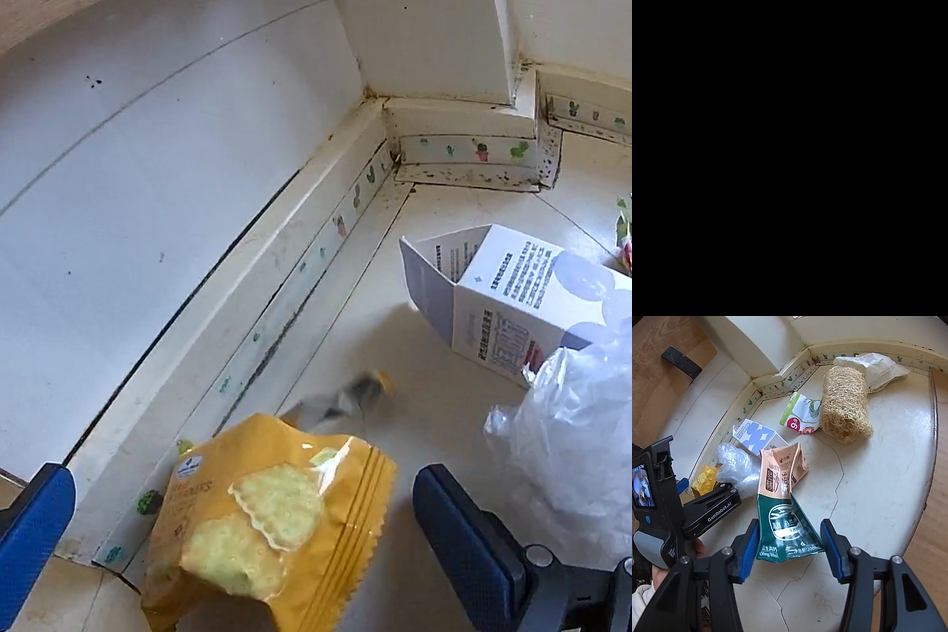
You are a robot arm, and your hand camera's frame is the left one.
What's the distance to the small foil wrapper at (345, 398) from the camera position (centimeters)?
About 14.3 centimeters
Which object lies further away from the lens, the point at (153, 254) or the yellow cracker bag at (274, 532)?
The point at (153, 254)
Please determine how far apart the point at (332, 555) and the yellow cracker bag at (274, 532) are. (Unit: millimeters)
About 14 millimeters
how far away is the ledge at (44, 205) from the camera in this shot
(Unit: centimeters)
About 8.5 centimeters
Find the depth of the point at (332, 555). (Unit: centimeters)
About 7.6 centimeters
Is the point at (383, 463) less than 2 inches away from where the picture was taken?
No
